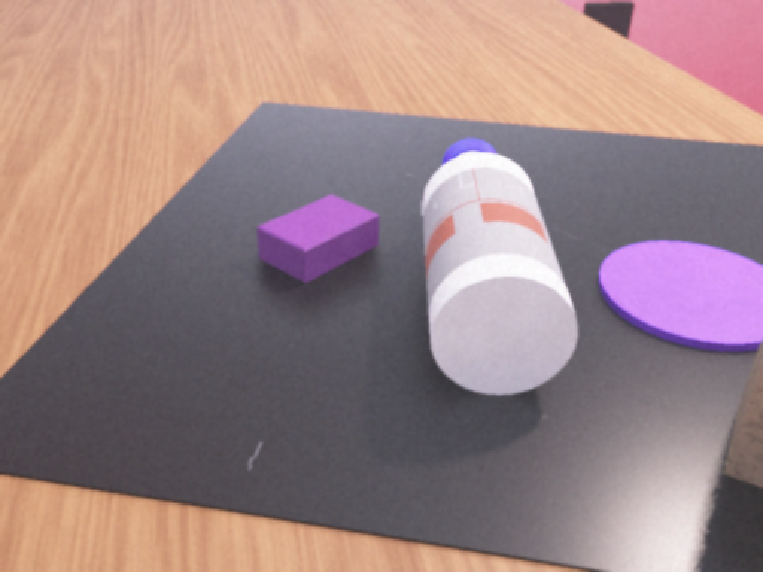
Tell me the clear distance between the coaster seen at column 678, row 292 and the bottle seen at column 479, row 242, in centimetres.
3
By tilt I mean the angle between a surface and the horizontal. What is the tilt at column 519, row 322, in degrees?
90
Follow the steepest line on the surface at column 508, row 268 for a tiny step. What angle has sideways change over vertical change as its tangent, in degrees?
88
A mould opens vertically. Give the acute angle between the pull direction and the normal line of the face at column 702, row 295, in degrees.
0
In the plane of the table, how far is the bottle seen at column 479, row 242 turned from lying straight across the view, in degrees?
89
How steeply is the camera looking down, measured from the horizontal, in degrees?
32
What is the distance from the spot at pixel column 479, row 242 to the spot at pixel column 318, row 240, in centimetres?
10
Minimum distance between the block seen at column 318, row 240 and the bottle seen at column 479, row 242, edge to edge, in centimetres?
2
